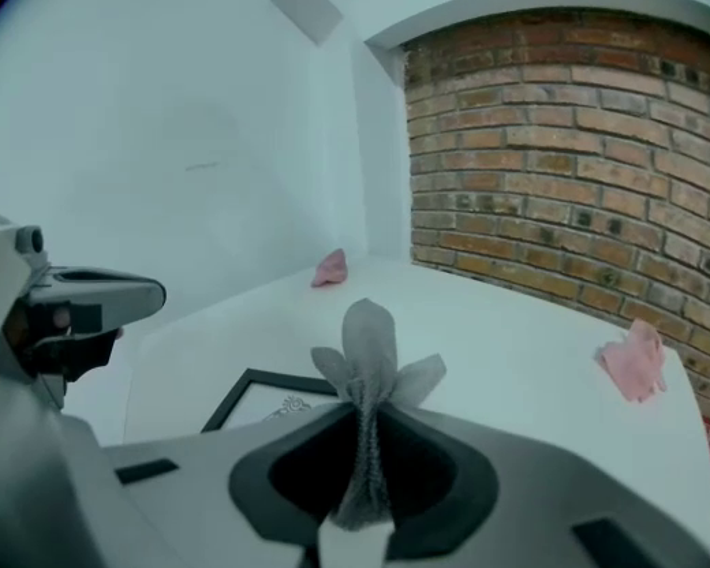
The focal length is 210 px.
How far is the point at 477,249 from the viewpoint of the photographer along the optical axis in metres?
0.554

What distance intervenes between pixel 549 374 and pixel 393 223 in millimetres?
599

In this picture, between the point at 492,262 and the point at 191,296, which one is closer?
the point at 191,296

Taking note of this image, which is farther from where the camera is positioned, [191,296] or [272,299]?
[191,296]

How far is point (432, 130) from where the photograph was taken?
53.4 cm

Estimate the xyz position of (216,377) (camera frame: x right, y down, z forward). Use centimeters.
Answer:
(-17.2, 11.1, 21.2)

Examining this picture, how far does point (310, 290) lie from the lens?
0.424 m

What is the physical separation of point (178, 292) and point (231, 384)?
388 millimetres

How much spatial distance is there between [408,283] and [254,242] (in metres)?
0.422

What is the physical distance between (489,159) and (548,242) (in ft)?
0.870

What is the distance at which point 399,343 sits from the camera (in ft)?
0.801

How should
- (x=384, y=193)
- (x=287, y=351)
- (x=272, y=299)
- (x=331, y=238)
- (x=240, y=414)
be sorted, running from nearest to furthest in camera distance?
(x=240, y=414) < (x=287, y=351) < (x=272, y=299) < (x=384, y=193) < (x=331, y=238)

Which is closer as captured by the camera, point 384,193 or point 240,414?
point 240,414

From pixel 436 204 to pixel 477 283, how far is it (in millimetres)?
344

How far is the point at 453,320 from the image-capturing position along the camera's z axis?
10.82 inches

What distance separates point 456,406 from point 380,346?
0.345ft

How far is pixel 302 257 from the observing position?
2.121 ft

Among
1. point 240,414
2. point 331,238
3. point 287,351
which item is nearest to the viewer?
point 240,414

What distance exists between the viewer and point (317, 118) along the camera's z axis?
559mm

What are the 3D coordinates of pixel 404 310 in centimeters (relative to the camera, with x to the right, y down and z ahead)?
(7.8, 4.1, 31.3)

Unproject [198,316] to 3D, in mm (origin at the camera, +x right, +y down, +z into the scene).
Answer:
(-325, 60, 370)

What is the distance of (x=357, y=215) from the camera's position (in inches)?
23.90

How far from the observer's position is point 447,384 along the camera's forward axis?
0.178 m
